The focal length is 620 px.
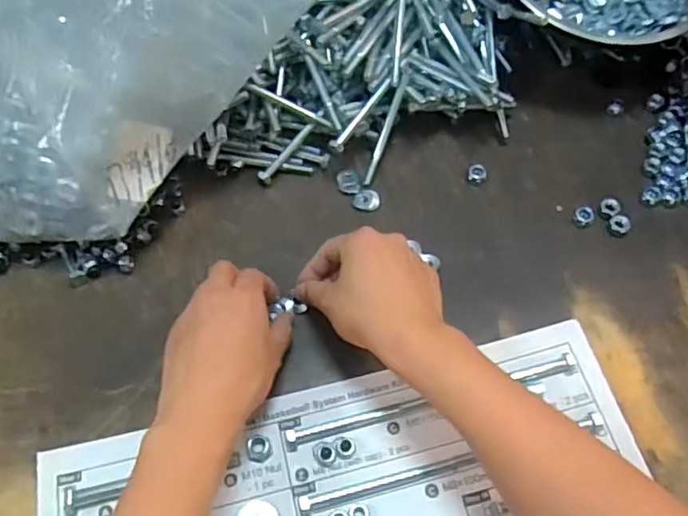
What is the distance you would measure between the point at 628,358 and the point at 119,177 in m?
0.406

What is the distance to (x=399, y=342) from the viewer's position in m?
0.377

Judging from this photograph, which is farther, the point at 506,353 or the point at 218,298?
the point at 506,353

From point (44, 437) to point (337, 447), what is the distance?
20.8 centimetres

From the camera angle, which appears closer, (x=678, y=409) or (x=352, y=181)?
(x=678, y=409)

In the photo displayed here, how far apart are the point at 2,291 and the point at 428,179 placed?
0.364 metres

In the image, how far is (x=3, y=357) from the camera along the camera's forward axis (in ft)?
1.556

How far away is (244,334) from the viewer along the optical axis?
39.8 centimetres

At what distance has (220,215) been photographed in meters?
0.534

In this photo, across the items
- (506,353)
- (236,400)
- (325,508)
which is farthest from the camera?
(506,353)

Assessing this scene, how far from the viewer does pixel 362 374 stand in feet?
1.514

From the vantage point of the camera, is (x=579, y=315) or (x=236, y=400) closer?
(x=236, y=400)

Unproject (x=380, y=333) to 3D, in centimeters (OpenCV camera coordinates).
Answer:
(2.3, 4.7, 38.6)

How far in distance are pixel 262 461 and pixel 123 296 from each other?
0.176 meters

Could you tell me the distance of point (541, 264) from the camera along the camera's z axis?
506 mm

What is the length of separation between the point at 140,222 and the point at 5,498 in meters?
0.222

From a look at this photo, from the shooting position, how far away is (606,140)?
0.571 metres

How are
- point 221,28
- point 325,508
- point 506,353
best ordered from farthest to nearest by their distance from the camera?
1. point 221,28
2. point 506,353
3. point 325,508

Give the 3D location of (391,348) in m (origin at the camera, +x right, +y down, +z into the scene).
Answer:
(0.029, 0.055, 0.379)

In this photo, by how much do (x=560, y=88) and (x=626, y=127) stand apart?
7.3cm

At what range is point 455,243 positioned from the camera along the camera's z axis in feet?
1.701

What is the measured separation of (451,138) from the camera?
0.574 m

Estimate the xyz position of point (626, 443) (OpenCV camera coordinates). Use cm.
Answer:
(19.3, 12.7, 42.1)
